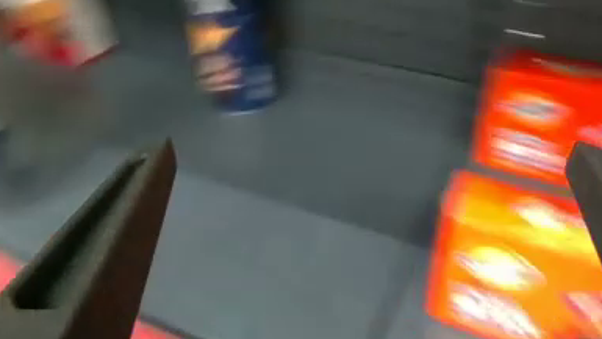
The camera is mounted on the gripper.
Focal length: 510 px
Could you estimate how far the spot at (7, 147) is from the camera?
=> about 515 mm
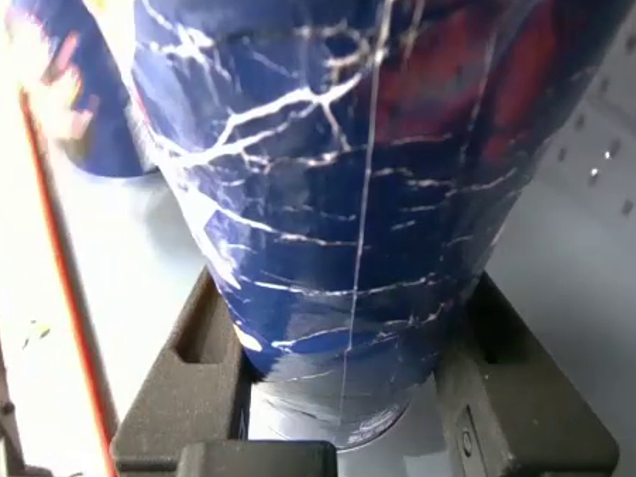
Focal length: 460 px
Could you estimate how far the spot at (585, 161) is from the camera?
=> about 282 mm
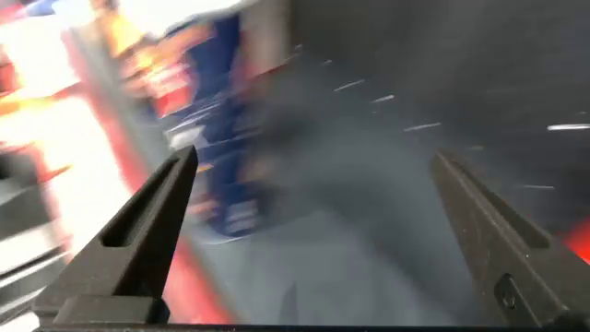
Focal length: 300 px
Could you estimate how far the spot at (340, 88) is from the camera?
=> about 468 mm
